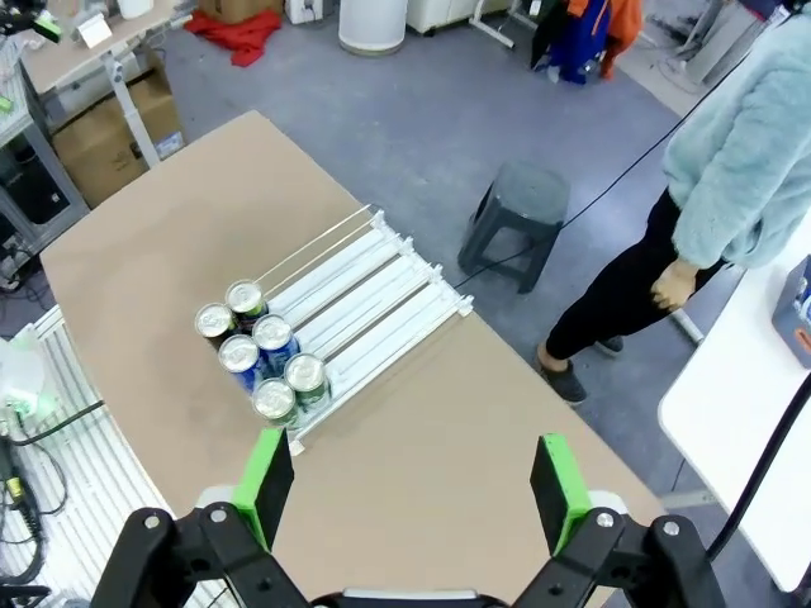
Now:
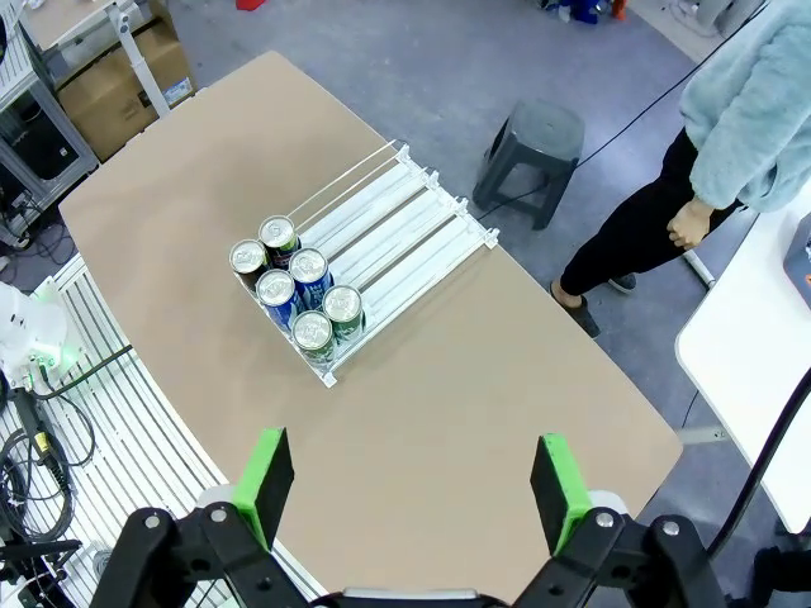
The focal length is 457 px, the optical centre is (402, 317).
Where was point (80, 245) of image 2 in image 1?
[58, 296]
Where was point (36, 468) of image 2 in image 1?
[9, 512]
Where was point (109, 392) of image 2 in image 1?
[83, 444]
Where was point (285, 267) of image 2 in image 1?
[250, 333]
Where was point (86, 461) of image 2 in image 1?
[59, 510]
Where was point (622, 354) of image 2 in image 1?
[608, 416]
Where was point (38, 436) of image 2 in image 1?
[12, 481]
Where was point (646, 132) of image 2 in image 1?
[633, 190]
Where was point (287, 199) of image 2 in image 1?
[260, 261]
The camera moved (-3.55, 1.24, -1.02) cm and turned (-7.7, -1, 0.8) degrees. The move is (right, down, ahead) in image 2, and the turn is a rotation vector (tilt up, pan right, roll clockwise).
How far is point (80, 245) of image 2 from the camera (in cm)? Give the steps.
Same point in image 1: (58, 296)
Lens distortion: too large to triangulate
Estimated depth ~ 73.2 cm
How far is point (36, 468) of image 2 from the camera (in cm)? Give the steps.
Same point in image 1: (9, 512)
Lens distortion: too large to triangulate
Estimated depth ~ 71.8 cm
